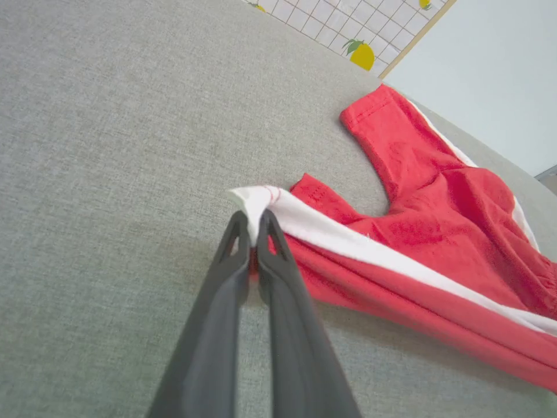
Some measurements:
Input: Which one is farther, camera-wise: point (113, 164) or point (331, 70)?
Output: Point (331, 70).
Input: What distance separates point (23, 129) from the camera? Measure in metres.
Output: 0.129 metres.
Input: Distance of point (489, 237) from the lens? Measure in metres.
Output: Approximately 0.275 metres.
Input: How far is point (510, 115) beyond point (123, 61) as seen from the camera? Measure in metres.
Output: Close to 0.953 metres.
